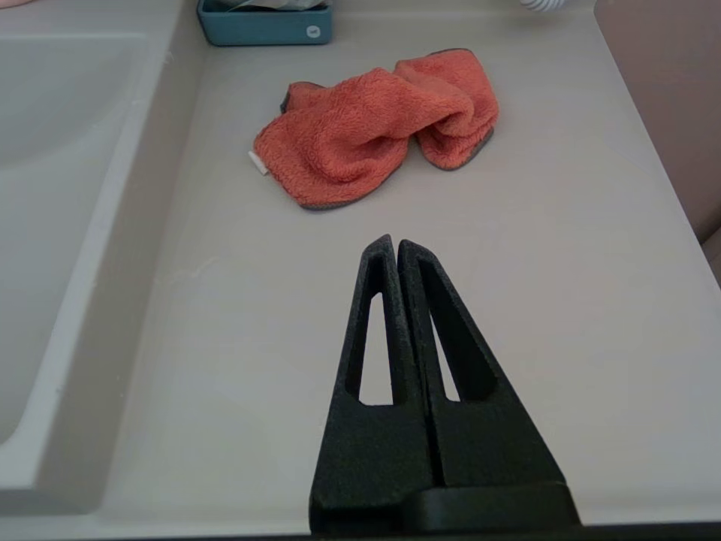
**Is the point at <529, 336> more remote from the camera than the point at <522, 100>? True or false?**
false

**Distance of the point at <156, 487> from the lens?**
roughly 26.2 cm

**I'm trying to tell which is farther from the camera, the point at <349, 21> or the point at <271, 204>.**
the point at <349, 21>

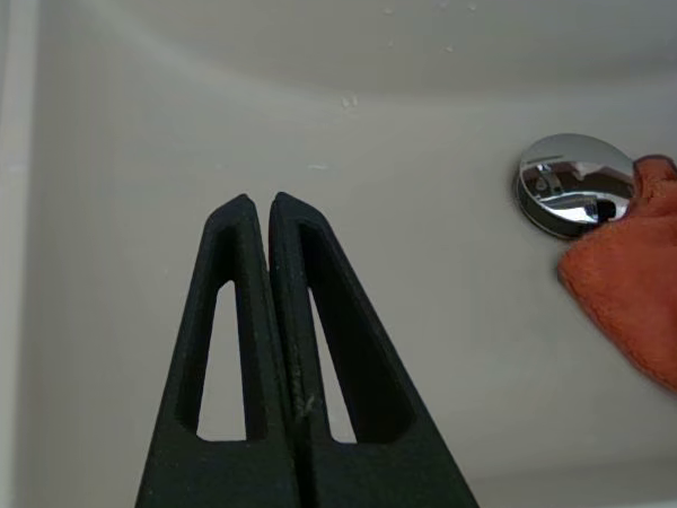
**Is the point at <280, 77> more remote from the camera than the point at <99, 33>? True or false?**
true

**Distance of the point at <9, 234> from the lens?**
roughly 24.4 cm

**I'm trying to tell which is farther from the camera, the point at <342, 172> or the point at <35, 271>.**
the point at <342, 172>

